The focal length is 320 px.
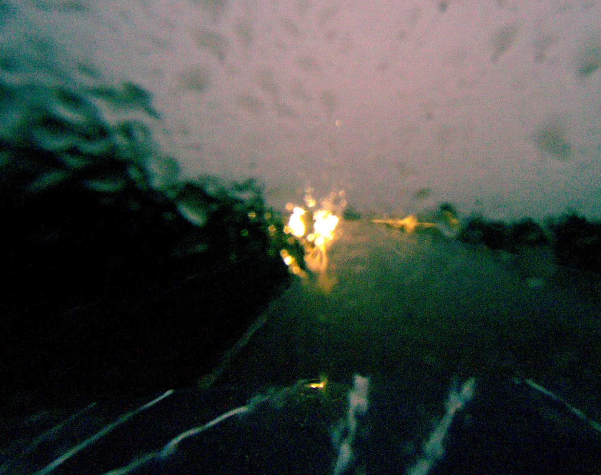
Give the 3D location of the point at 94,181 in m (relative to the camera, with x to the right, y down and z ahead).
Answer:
(-3.59, -1.03, 6.61)

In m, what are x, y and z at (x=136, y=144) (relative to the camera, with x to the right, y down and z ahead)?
(-3.92, -2.30, 8.83)

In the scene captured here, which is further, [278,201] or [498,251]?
[278,201]

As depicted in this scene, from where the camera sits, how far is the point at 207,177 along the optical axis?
14.1 m

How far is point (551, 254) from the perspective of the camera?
8.89 meters

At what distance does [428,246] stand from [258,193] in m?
21.2

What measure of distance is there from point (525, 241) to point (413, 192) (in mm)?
9667

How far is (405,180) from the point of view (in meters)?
2.80

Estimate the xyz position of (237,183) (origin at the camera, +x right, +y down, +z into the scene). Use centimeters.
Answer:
(-538, -492, 3071)

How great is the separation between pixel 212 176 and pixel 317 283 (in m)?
8.19

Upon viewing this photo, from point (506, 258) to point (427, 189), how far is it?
8.65 metres

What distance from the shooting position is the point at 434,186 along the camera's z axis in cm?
268

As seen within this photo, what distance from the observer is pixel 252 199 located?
30970mm

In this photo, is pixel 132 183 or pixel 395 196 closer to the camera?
pixel 395 196

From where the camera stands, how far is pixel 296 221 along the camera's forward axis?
66.2m

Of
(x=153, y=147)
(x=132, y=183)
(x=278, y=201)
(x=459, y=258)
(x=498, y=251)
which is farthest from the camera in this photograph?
(x=278, y=201)

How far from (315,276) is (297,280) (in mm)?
617

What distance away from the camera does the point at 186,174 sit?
1395 cm

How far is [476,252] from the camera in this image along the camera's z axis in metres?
11.3

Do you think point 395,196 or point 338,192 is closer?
point 395,196

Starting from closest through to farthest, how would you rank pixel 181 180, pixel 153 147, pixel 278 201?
pixel 153 147, pixel 181 180, pixel 278 201

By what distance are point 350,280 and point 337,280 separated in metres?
0.40

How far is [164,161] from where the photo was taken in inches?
410
